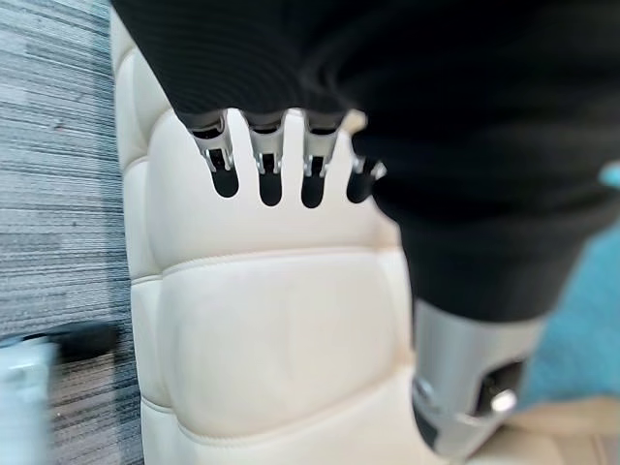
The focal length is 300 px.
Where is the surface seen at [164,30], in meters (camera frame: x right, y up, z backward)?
(-0.032, 0.047, -0.065)

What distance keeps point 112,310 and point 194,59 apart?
2.172ft

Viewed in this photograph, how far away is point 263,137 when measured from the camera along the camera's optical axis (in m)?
0.124

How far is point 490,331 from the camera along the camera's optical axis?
7.1 cm

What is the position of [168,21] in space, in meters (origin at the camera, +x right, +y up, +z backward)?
(-0.031, 0.047, -0.063)

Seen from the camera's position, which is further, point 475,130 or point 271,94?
point 271,94

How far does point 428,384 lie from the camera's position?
83mm

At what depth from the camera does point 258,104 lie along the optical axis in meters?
0.086

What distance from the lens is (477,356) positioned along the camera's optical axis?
0.074 metres

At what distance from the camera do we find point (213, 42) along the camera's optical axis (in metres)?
0.065

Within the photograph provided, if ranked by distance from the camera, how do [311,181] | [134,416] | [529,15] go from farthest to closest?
[134,416] > [311,181] > [529,15]

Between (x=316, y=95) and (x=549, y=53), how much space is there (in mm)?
50

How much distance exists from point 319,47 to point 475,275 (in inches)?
2.25

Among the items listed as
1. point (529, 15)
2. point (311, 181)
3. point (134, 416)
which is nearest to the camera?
point (529, 15)

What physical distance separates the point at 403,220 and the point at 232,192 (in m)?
0.144

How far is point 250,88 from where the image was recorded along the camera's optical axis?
0.262 feet

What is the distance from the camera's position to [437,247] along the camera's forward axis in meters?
0.067

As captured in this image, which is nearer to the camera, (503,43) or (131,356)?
(503,43)

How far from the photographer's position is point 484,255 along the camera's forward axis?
0.203 ft

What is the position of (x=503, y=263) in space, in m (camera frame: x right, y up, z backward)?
(0.038, -0.003, -0.061)

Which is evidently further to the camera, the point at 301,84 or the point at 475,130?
the point at 301,84

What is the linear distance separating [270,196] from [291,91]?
109 mm
